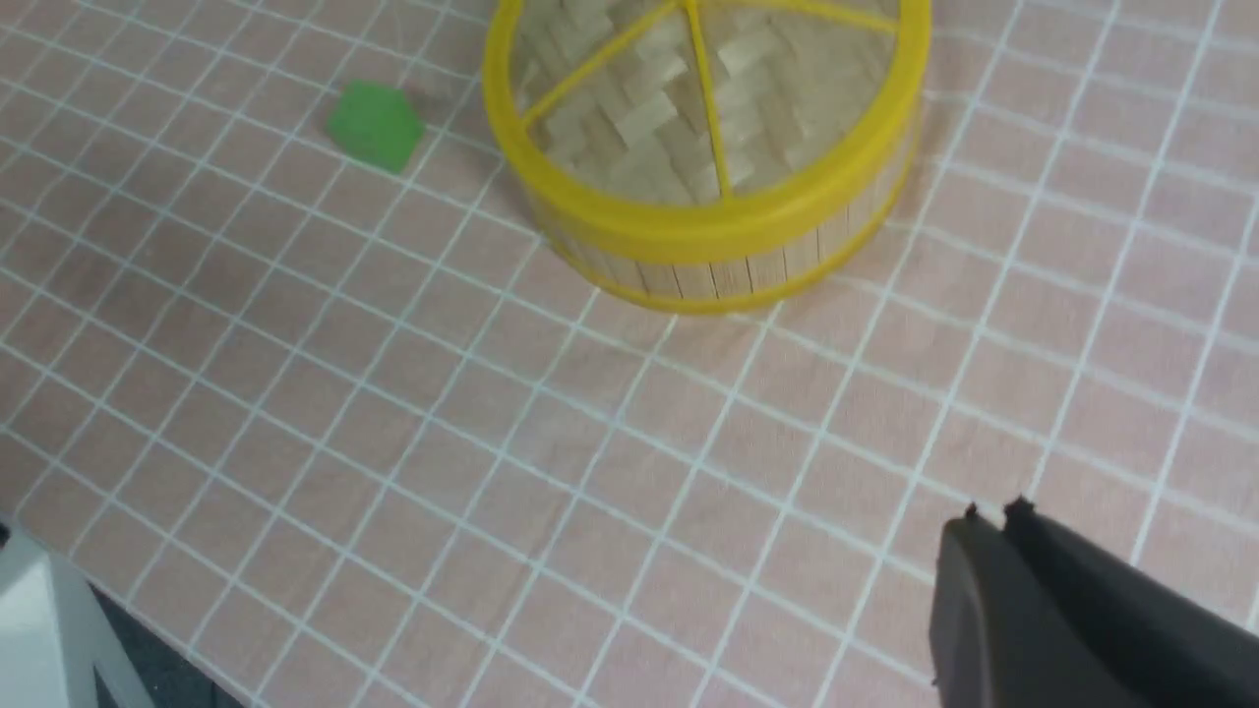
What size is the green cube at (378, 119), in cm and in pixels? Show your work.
Real span: about 5.1 cm
Edge pixels: (358, 159), (395, 89)
Apparent span = sqrt((395 - 358)^2 + (159 - 89)^2) = 79 px
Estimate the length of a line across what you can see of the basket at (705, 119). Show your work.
Real span: about 20.9 cm
Edge pixels: (505, 156), (912, 156)
Apparent span = 912 - 505 = 407 px
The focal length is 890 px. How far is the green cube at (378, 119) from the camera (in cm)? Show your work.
Distance = focal length * real span / apparent span = 890 * 5.1 / 79 = 57.5 cm
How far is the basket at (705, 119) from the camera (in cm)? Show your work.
Distance = focal length * real span / apparent span = 890 * 20.9 / 407 = 45.7 cm
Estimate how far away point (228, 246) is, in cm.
57.1
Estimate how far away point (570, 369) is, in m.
0.490
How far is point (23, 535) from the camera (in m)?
0.517
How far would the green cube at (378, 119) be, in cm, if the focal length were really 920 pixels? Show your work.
Distance = focal length * real span / apparent span = 920 * 5.1 / 79 = 59.4 cm
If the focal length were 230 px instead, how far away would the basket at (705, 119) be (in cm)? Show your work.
Distance = focal length * real span / apparent span = 230 * 20.9 / 407 = 11.8 cm
